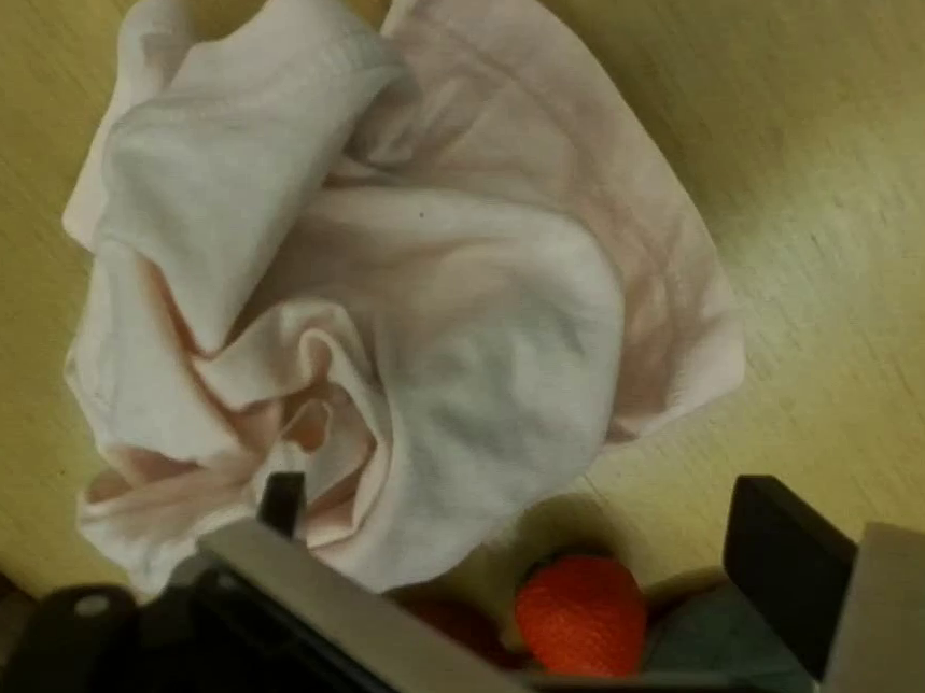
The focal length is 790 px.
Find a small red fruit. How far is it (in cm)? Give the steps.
Location: (583, 616)
Opposite edges: (515, 606), (648, 612)
Size in the image = √((648 − 515)² + (612 − 606)²) = 133 px
True size ≈ 4.8 cm
Distance = focal length × true size ÷ size in the image = 790 × 4.8 ÷ 133 = 28.5 cm
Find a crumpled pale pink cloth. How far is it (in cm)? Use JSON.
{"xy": [475, 280], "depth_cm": 21.2}
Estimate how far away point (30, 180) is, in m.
0.274
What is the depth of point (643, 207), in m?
0.234
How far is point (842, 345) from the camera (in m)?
0.255
